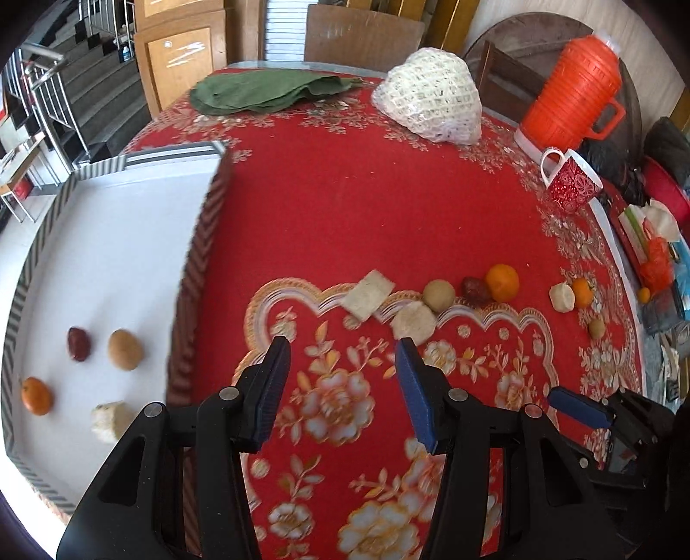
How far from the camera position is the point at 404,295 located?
19.8 centimetres

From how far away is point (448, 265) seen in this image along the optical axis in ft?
0.716

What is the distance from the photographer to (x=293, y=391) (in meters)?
0.156

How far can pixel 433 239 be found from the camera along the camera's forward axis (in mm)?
229

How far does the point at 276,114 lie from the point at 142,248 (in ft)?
0.781

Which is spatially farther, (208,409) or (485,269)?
(485,269)

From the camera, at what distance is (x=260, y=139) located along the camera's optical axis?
263 millimetres

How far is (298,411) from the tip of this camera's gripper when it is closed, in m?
0.057

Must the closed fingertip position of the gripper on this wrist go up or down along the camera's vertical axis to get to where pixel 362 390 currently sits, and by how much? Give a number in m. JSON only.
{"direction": "down", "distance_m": 0.036}

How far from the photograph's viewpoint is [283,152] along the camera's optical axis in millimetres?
256

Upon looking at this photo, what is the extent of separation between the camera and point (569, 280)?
24.3cm

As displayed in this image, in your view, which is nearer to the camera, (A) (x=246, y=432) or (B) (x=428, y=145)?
(A) (x=246, y=432)

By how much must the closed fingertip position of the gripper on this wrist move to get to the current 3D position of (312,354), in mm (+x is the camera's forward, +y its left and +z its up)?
(38, 19, -13)

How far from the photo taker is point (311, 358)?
167 mm

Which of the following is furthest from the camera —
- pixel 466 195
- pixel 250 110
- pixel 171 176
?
pixel 250 110

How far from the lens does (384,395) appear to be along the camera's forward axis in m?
0.162

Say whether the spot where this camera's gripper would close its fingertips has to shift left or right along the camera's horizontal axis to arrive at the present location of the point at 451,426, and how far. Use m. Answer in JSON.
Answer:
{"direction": "right", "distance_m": 0.034}

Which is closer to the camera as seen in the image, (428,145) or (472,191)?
(472,191)

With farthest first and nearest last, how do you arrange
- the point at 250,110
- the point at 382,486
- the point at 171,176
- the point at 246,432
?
the point at 250,110 > the point at 171,176 > the point at 382,486 > the point at 246,432

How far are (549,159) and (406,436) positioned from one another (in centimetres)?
50.7

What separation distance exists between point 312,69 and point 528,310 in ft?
1.802

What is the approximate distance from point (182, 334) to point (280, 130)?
10.03 inches

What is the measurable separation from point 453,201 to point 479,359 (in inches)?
6.59

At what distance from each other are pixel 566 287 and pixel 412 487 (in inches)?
9.71

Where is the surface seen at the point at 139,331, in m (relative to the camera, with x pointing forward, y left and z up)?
(0.150, 0.147, -0.036)

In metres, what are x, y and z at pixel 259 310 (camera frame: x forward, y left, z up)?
(0.176, 0.057, -0.020)

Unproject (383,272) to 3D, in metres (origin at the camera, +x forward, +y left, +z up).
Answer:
(0.204, -0.032, 0.007)
